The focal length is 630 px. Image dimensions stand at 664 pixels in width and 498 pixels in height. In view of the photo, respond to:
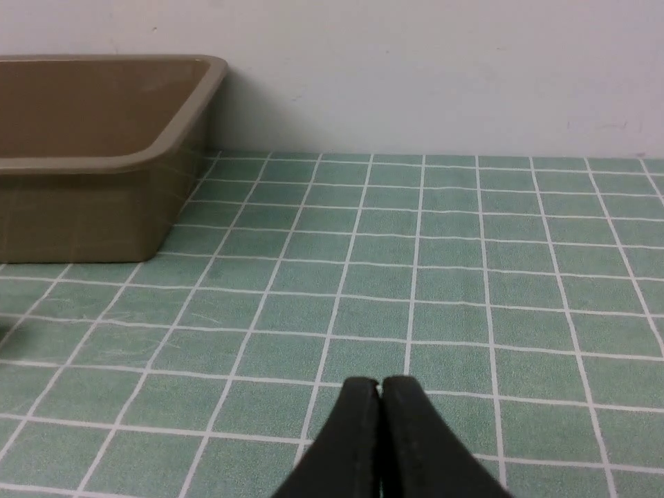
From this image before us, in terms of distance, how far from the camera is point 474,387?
34.1 centimetres

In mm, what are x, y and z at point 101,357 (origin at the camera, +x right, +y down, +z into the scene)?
(-135, 64, 374)

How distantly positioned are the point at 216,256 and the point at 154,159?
0.320 ft

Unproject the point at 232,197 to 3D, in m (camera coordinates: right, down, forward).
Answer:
(-0.085, -0.044, 0.538)

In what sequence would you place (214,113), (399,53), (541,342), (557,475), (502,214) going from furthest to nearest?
(214,113) → (399,53) → (502,214) → (541,342) → (557,475)

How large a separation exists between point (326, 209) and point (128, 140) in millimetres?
206

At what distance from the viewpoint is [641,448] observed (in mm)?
302

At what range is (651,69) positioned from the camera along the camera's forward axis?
53.0 centimetres

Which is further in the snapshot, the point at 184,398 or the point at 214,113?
the point at 214,113

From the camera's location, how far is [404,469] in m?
0.082

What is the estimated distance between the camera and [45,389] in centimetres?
35.5

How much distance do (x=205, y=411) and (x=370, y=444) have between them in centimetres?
26.2

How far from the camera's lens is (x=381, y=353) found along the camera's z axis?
36.7 cm

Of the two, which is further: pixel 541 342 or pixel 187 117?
pixel 187 117

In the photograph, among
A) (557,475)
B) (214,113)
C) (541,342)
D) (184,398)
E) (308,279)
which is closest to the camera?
(557,475)

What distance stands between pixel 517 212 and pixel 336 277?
168 mm

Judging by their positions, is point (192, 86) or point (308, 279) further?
point (192, 86)

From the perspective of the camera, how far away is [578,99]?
553mm

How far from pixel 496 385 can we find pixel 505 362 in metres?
0.020

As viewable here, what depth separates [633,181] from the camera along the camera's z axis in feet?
1.766

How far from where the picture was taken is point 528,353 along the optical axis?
363 mm

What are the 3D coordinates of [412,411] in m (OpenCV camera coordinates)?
(0.013, 0.026, 0.098)

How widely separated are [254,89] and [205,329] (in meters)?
0.276
